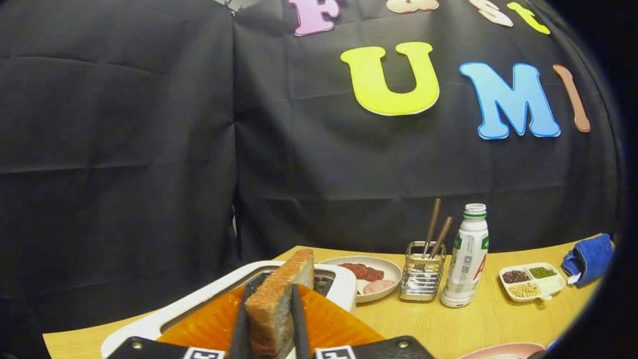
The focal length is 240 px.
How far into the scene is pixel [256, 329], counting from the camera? 0.096 meters.
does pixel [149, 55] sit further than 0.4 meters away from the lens Yes.
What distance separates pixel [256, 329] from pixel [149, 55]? 0.869 meters.
